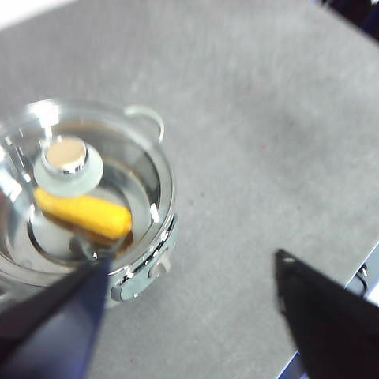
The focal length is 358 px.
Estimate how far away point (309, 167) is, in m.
0.65
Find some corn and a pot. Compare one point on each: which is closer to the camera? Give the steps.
Corn: pixel (83, 214), depth ~ 46.5 cm
Pot: pixel (143, 271), depth ~ 40.7 cm
Comparison: 40.7 < 46.5
Answer: pot
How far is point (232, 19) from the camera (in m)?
0.83
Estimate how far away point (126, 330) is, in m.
0.47
